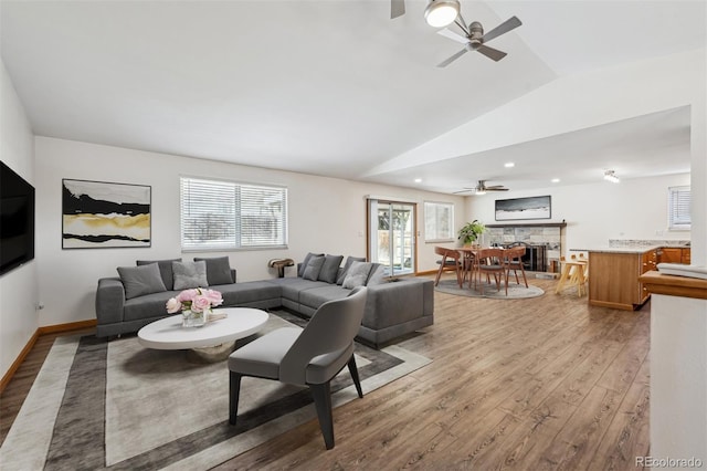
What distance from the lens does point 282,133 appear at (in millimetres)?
4117

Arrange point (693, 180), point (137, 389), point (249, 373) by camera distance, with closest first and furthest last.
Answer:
point (249, 373) → point (137, 389) → point (693, 180)

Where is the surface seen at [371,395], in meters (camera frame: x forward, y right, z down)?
(2.31, 0.14, 1.22)

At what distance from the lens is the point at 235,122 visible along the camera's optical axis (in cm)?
374

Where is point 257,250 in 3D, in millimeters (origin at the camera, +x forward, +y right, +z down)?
(5602, -1772, 277)

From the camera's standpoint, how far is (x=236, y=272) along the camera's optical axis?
5.32 metres

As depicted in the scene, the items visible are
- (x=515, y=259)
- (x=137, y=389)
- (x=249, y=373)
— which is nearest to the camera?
(x=249, y=373)

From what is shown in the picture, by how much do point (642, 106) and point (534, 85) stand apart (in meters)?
1.09

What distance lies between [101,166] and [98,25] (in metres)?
2.61

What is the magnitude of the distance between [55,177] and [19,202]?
1.40m

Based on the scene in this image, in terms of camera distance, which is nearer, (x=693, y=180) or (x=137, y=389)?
(x=137, y=389)

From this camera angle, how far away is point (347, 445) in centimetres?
178

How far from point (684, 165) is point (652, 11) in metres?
4.62

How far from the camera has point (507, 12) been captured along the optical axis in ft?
8.51

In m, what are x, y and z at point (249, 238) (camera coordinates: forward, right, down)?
(5.54, -1.91, 0.05)

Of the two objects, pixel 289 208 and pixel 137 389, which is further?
pixel 289 208

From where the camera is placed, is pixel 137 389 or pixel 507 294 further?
pixel 507 294

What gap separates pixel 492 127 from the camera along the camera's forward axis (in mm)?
4164

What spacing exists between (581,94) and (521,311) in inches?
119

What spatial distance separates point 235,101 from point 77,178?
8.56 ft

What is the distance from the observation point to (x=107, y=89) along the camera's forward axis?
9.55 ft

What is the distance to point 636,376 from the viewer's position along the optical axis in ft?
8.39

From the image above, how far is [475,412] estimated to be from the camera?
2.09 meters
